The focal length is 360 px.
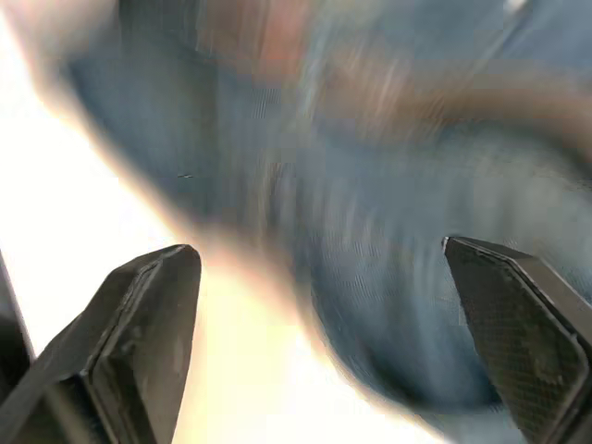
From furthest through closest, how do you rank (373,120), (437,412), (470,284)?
(373,120) → (437,412) → (470,284)

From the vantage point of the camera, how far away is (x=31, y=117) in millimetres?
185

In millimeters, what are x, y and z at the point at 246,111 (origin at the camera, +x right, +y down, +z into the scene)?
(-23, -52, 181)

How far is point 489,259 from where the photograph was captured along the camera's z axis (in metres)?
0.078

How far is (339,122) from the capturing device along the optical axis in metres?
0.177

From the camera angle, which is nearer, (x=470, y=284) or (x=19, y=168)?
(x=470, y=284)

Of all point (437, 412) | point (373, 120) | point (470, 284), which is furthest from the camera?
point (373, 120)

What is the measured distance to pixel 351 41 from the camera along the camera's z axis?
0.634 ft

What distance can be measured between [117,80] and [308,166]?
0.376 ft

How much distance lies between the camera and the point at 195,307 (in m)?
0.098

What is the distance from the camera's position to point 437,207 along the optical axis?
0.538ft

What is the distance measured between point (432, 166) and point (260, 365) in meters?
0.121

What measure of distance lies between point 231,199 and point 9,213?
4.24 inches

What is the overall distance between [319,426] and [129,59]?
0.670 feet

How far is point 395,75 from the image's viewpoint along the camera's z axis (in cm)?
18.6

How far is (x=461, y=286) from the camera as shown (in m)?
0.093

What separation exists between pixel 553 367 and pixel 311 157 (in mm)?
129

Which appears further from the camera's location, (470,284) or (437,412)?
(437,412)

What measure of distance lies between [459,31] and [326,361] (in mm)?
187

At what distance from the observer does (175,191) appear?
6.62 inches

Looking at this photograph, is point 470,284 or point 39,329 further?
point 39,329

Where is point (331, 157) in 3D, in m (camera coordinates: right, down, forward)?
(0.019, -0.027, 0.171)

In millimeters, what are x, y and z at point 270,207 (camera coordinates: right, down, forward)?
(-10, -3, 163)
